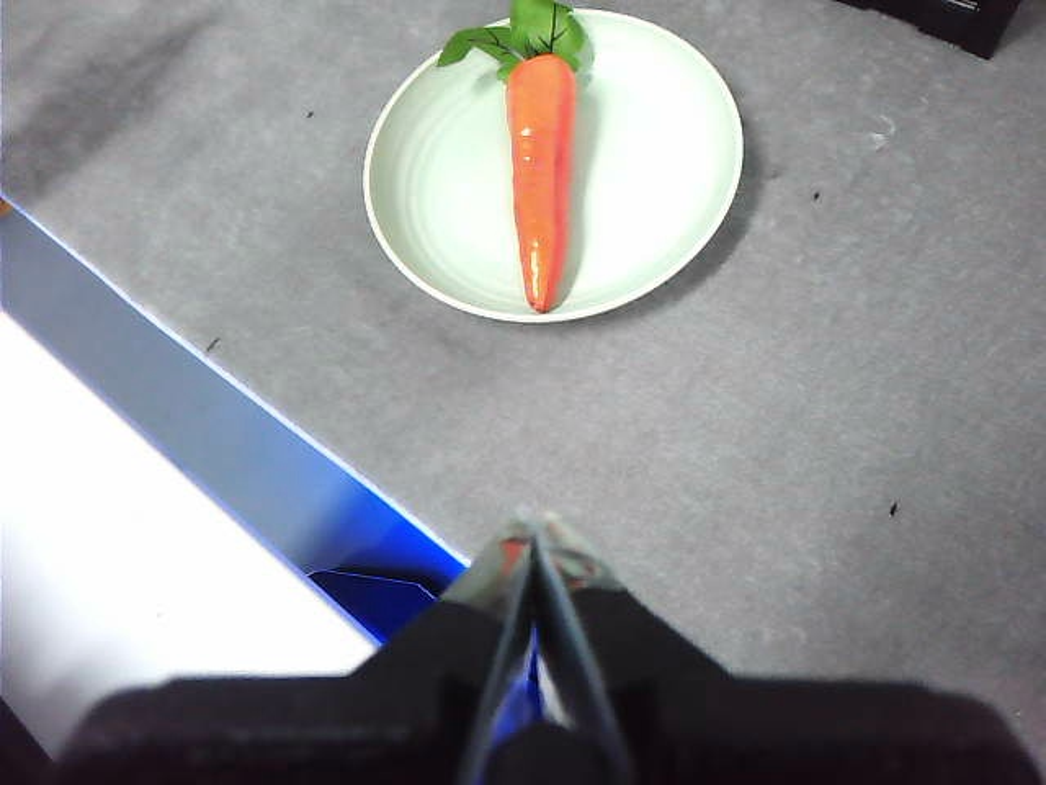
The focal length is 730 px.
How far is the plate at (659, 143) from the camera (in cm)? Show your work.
Actual size ≈ 19.7 cm
Opposite edges: (372, 230), (737, 115)
Size in pixels = √((737 - 372)² + (230 - 115)²) = 383 px
Depth = focal length × actual size / size in pixels = 730 × 19.7 / 383 = 37.5 cm
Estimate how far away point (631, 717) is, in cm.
6.7
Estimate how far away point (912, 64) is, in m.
0.402
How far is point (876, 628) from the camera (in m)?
0.303
